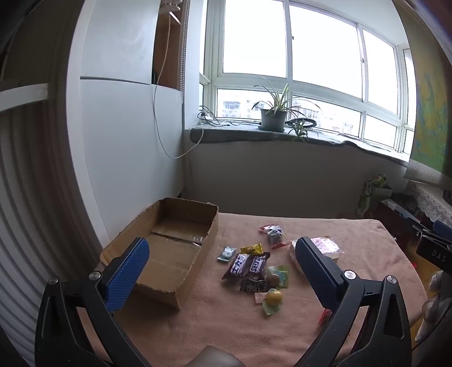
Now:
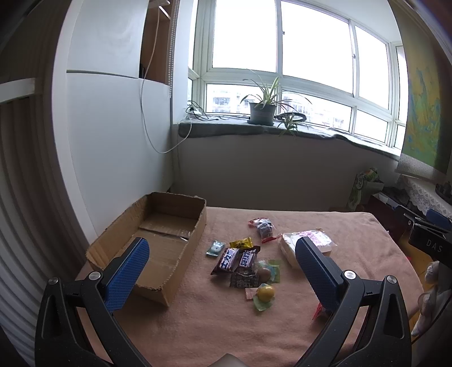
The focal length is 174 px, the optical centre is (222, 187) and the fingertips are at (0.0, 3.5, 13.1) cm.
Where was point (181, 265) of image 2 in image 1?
[194, 269]
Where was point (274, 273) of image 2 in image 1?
[283, 278]
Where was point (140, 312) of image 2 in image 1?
[152, 314]
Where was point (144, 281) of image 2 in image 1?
[156, 284]
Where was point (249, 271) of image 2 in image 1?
[258, 276]
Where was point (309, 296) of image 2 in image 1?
[315, 301]
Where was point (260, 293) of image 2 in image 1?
[269, 298]
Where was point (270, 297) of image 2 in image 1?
[278, 301]
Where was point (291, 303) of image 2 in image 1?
[297, 308]
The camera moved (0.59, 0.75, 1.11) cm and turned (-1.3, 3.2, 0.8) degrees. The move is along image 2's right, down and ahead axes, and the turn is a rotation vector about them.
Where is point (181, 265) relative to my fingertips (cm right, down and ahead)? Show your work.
Same point in image 1: (194, 269)
Lens distortion: small
With the camera's turn undone = (194, 269) rotated by (1.3, -3.2, -0.8) degrees = (185, 265)
Parallax in x = 185 − 181 = 4 px, too small to triangulate
Depth by eye ≈ 25.9 cm
Right of the camera ≈ -6.7 cm
Down from the camera ≈ 12.8 cm
Offset = (right, down, depth) − fingertips = (-6.7, 12.8, 25.9) − (0.0, 3.5, 13.1) = (-6.7, 9.3, 12.8) cm
Between the fingers? no
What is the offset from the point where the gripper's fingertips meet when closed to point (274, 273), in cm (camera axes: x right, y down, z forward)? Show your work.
Same point in image 1: (283, 278)
Lens distortion: too large to triangulate
Depth by eye ≈ 28.0 cm
Right of the camera ≈ 9.5 cm
Down from the camera ≈ 15.7 cm
Offset = (right, down, depth) − fingertips = (9.5, 15.7, 28.0) − (0.0, 3.5, 13.1) = (9.5, 12.2, 14.9) cm
Between the fingers? no
